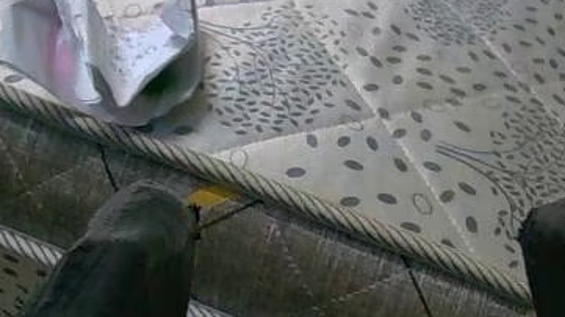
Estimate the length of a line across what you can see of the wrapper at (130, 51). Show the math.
Actual span: about 8.3 cm
Endpoints: (0, 16), (203, 71)
Apparent span = sqrt((203 - 0)^2 + (71 - 16)^2) = 210 px
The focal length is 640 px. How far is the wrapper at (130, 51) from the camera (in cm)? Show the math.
Depth = focal length * actual span / apparent span = 640 * 8.3 / 210 = 25.3 cm
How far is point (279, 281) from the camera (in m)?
0.28
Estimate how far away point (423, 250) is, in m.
0.27
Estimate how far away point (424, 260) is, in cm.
26.4
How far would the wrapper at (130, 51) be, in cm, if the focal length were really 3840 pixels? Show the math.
Depth = focal length * actual span / apparent span = 3840 * 8.3 / 210 = 151.8 cm
